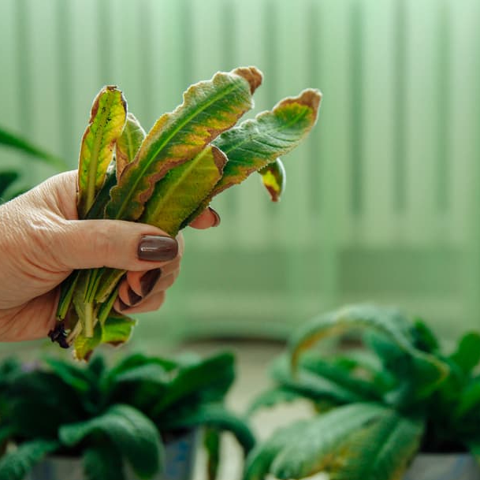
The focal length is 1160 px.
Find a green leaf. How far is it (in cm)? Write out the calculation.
Location: (181, 137)
Opposite edges: (106, 214), (252, 68)
Apparent size = sqrt((252 - 106)^2 + (214 - 68)^2) = 206 px
Physical size ≈ 10.7 cm
Distance from the camera = focal length * physical size / apparent size = 1160 * 10.7 / 206 = 60.3 cm
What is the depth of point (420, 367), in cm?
91.3
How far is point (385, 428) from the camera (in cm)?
89.2
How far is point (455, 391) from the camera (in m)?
0.951
